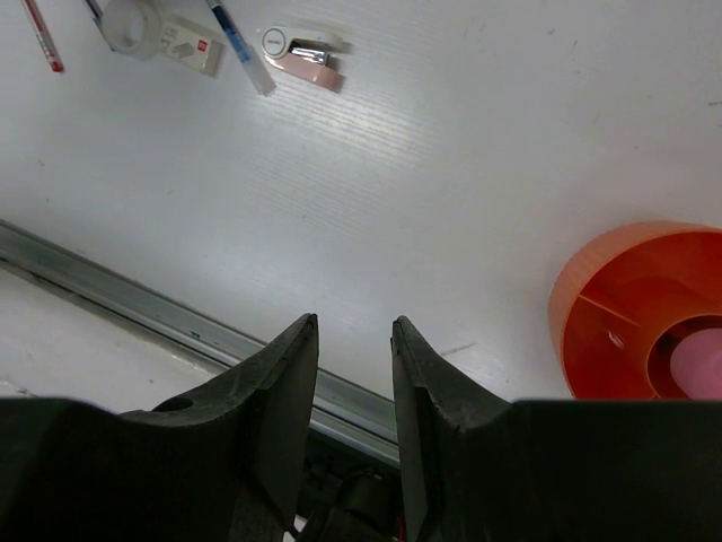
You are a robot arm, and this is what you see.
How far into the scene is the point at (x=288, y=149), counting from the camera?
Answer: 40.4 cm
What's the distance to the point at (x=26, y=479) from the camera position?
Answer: 3.0 cm
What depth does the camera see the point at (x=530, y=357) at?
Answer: 38.8 cm
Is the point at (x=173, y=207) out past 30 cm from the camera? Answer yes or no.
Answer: yes
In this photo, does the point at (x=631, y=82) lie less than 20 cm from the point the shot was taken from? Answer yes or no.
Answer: no
